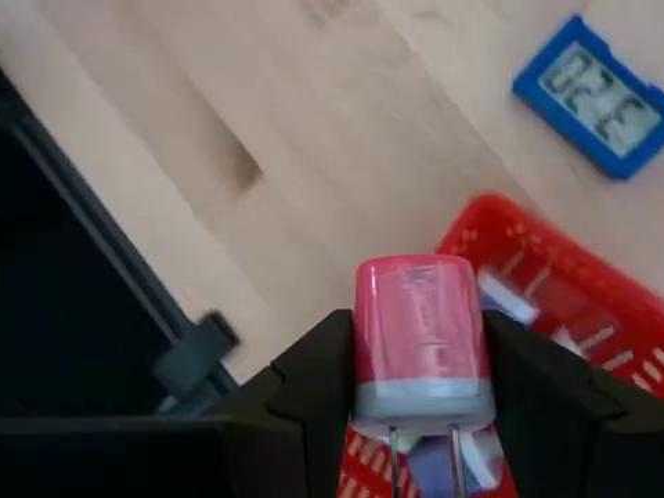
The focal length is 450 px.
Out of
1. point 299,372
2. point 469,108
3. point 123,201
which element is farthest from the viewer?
point 123,201

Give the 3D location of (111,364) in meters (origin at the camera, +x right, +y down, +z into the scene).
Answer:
(-0.136, 0.072, 0.290)

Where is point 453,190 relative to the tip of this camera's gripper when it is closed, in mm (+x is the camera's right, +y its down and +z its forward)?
(37, -47, 99)

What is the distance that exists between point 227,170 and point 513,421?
0.655 feet

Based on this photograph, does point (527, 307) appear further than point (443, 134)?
No

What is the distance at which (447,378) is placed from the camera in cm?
8.5

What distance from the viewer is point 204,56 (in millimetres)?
239

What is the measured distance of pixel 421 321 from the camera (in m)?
0.09

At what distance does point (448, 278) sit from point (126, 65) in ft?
0.78

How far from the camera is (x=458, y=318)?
90mm

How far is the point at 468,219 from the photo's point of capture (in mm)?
157

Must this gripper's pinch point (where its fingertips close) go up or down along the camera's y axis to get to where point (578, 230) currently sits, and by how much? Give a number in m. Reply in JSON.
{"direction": "up", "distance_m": 0.027}

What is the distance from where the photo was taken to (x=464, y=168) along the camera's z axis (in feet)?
0.67

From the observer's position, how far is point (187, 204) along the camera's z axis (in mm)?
255

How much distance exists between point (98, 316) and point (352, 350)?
0.804 ft

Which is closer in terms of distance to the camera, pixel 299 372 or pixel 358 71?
pixel 299 372

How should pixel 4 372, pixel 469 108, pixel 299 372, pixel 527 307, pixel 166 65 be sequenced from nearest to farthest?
pixel 299 372 → pixel 527 307 → pixel 469 108 → pixel 166 65 → pixel 4 372

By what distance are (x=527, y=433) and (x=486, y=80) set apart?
16.5cm

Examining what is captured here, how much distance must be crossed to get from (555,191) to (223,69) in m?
0.17

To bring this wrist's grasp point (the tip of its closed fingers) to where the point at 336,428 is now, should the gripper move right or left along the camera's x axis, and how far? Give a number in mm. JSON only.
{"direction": "left", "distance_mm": 19}

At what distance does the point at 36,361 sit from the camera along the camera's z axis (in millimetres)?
311

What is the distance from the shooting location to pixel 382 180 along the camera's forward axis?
0.713 feet

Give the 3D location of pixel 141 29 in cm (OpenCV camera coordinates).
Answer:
(-10.1, -11.7, 24.9)

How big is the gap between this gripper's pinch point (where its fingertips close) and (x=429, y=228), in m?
0.11

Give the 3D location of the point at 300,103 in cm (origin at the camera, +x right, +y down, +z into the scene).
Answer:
(-1.5, -7.3, 22.5)

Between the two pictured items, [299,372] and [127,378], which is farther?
[127,378]

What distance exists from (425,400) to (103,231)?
0.25 m
